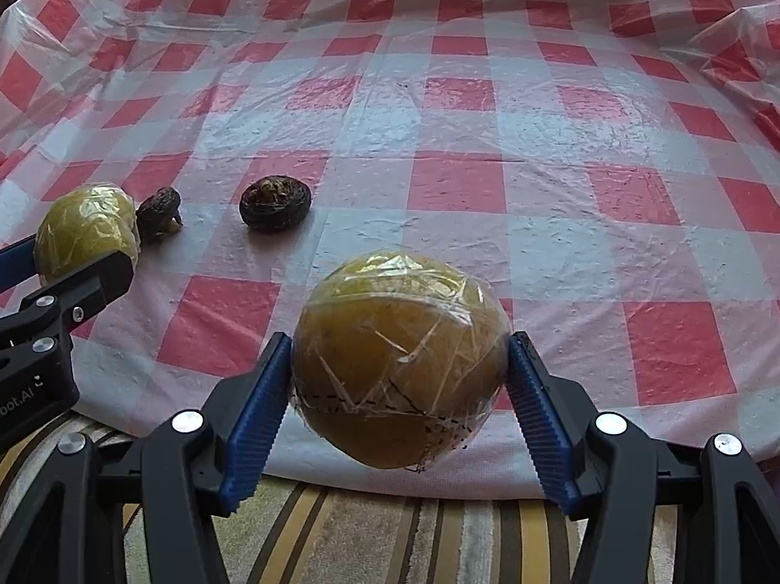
the wrapped amber fruit width (cm) = 5.5
measured distance the wrapped amber fruit at x=398, y=358 to the striped rug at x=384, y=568 (cm) = 8.3
